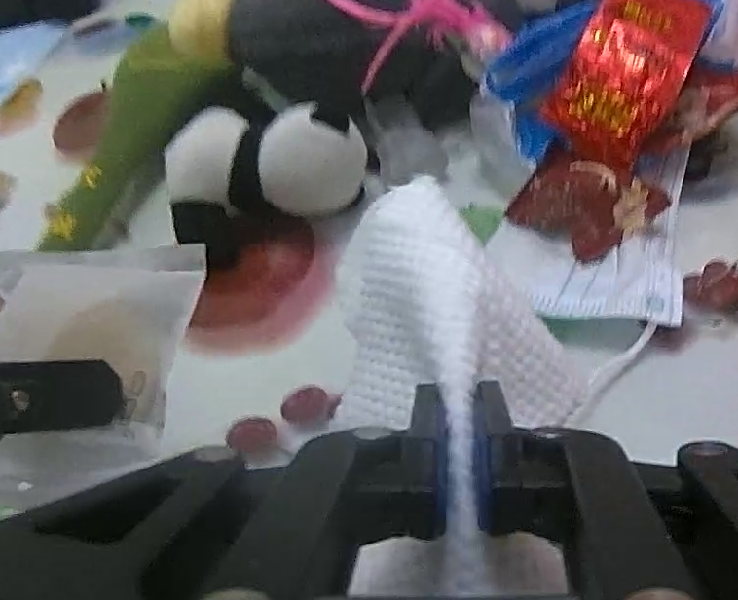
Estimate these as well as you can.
> What's the straight distance from the face mask seen at 619,288 over to the spot at pixel 14,57? Roughly is fine. Reply in plain English.
623 mm or so.
> From where this photo was taken, how far away is the face mask seen at 619,288? Roughly is fine. Reply in plain English.
The depth is 305 mm.
> Which would the camera see as farther away: the spot at pixel 383,121 or the white waffle-textured cloth seen at 439,279? Reply in plain English.
The spot at pixel 383,121, by depth.
> Guess how far the spot at pixel 457,113 is from the lens. Roughly is fine. Reply in plain English.
Its depth is about 415 mm.
> If you stretched a string from the white waffle-textured cloth seen at 439,279 straight to the spot at pixel 531,75, how long would it be? Roughly is fine. Reply in plain English.
Straight line: 230 mm.
> How far would I have to move to get from the spot at pixel 68,77 to the spot at pixel 383,121 in a straight line? Roughly is fine. Reply in plain English.
Straight line: 332 mm.
